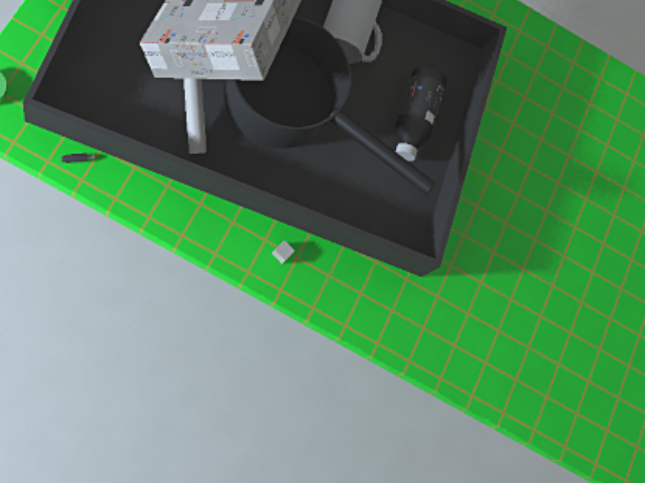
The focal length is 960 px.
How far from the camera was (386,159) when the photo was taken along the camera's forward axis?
51.36 inches

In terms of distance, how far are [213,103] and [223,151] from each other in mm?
74

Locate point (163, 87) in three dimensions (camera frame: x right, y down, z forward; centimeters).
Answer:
(-22.7, -22.0, 135.8)

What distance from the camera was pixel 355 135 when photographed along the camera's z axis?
4.304 feet

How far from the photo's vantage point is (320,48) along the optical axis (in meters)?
1.382

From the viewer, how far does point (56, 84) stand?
1.319m

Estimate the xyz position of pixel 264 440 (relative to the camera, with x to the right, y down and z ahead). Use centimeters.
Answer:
(-12.3, 42.4, 210.2)

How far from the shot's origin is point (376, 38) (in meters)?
1.452

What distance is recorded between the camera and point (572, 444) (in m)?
1.405

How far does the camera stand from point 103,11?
135.9 centimetres

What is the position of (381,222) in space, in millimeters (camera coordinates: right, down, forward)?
(86, -28, 1399)

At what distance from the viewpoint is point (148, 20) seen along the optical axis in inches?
54.06

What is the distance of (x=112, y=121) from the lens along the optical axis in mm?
1328
